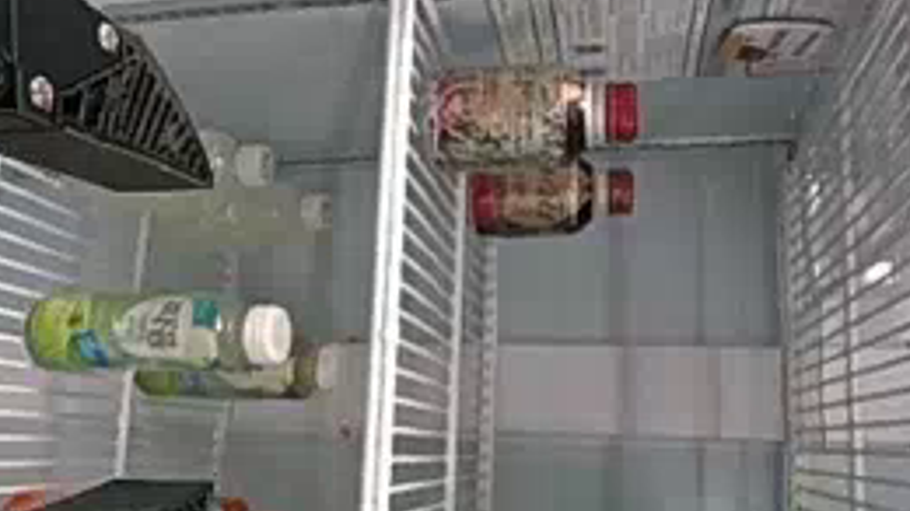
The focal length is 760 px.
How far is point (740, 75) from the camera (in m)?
0.582
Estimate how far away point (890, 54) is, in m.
0.440
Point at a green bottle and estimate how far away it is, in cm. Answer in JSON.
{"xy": [190, 330], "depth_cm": 50.2}
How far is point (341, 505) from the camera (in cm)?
75.9
